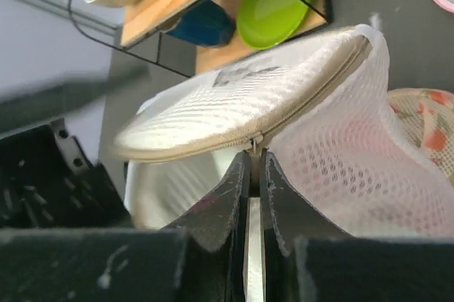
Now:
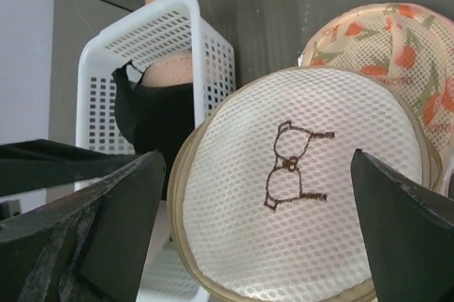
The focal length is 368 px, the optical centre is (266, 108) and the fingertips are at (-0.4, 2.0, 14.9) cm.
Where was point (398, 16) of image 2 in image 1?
[430, 101]
